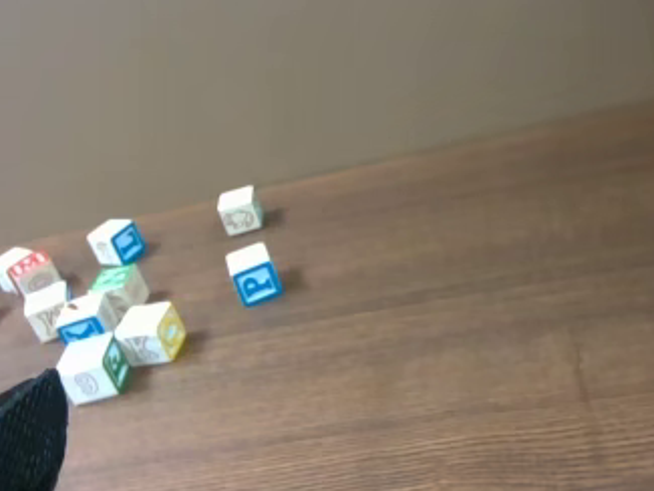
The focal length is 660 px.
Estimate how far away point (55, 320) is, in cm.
48.4
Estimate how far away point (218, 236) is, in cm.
58.3
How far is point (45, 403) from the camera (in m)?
0.09
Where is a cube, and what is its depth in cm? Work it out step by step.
Pixel: (93, 367)
Opposite edges: (85, 341), (102, 396)
Size in the image = sqrt((102 - 85)^2 + (396 - 341)^2) = 58 px
True size ≈ 3.6 cm
Depth = focal length * true size / size in the image = 660 * 3.6 / 58 = 41.0 cm
